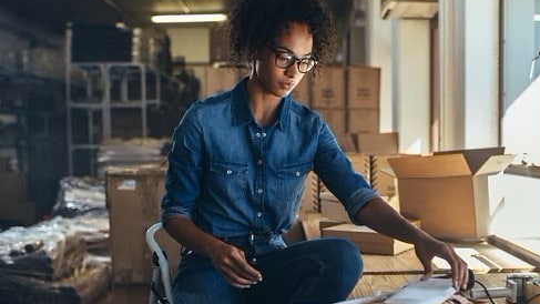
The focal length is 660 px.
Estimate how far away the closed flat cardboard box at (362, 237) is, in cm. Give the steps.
Edges: (321, 230), (413, 247)
Physical size: about 32.6 cm
Size in pixels = sqrt((413 - 321)^2 + (247 - 230)^2) = 94 px
Distance = focal length * physical size / size in pixels = 660 * 32.6 / 94 = 228.9 cm
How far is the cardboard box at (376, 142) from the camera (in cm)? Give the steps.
Edges: (355, 144), (398, 143)
Physical size: about 26.6 cm
Size in pixels = sqrt((398 - 355)^2 + (144 - 143)^2) = 43 px
Distance = focal length * physical size / size in pixels = 660 * 26.6 / 43 = 408.3 cm
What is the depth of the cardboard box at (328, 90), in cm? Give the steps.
Edges: (329, 66), (329, 108)
Physical size: about 28.6 cm
Size in pixels = 108 - 66 = 42 px
Distance = focal length * physical size / size in pixels = 660 * 28.6 / 42 = 449.4 cm
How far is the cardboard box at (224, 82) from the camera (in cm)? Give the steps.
Edges: (204, 72), (246, 73)
Physical size: about 27.6 cm
Size in pixels = sqrt((246 - 204)^2 + (73 - 72)^2) = 42 px
Distance = focal length * physical size / size in pixels = 660 * 27.6 / 42 = 433.7 cm
